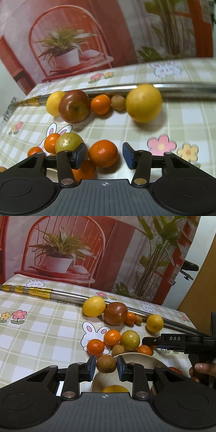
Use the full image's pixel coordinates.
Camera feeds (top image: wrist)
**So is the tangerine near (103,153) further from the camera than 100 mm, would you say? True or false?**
True.

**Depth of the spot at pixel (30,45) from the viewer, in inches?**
Around 20.8 in.

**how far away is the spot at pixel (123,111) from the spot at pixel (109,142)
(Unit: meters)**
Around 0.083 m.

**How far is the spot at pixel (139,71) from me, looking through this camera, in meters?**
Around 0.310 m.

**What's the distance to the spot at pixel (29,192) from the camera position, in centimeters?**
Around 3.7 cm.

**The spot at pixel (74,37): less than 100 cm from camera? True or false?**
True.

